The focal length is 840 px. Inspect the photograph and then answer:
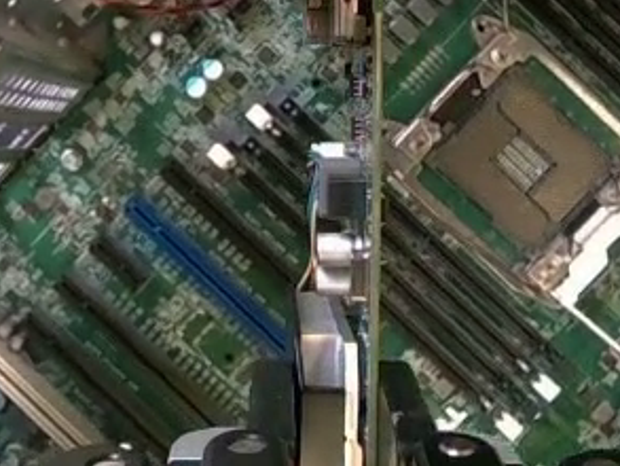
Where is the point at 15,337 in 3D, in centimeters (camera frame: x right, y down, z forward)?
(-11.5, 4.1, 32.5)

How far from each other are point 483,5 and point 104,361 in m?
0.205

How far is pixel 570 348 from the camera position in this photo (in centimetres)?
33.4

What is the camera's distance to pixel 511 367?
0.331 meters

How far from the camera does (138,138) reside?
0.326 metres

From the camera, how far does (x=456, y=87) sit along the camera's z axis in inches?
12.65

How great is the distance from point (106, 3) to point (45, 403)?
155 mm

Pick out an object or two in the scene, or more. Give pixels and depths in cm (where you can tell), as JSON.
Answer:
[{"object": "motherboard", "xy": [108, 138], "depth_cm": 32.6}, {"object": "gpu", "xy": [348, 170]}]

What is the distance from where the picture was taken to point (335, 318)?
15.2 cm

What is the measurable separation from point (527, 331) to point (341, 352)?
0.653 feet

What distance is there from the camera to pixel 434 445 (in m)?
0.115

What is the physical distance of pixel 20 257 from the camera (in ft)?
1.086

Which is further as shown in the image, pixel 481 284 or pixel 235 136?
pixel 481 284

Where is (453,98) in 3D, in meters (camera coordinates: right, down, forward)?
(0.056, -0.052, 0.323)

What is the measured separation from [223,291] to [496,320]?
0.107m

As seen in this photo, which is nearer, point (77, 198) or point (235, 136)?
point (235, 136)

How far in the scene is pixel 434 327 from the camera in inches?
12.97
